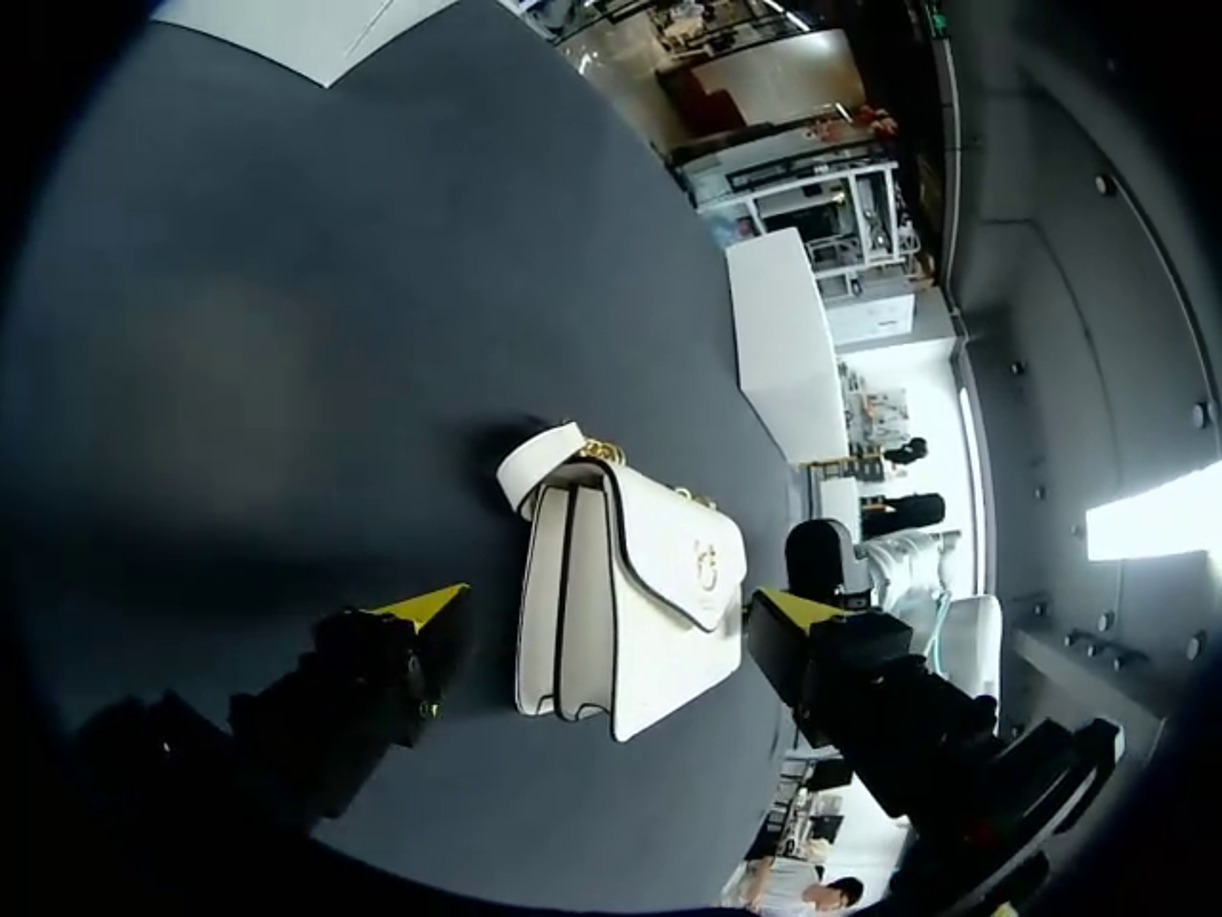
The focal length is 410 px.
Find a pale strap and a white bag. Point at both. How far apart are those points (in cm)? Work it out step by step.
Pale strap: pixel (527, 467), depth: about 17.9 cm
White bag: pixel (631, 629), depth: about 17.6 cm
Difference across the image: about 8.9 cm
Depth difference = 17.9 - 17.6 = 0.3 cm
Distance = sqrt(difference across the image^2 + depth difference^2) = sqrt(8.9^2 + 0.3^2) = 8.9 cm
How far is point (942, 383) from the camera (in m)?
3.949
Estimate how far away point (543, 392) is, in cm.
23.6
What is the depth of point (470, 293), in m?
0.196
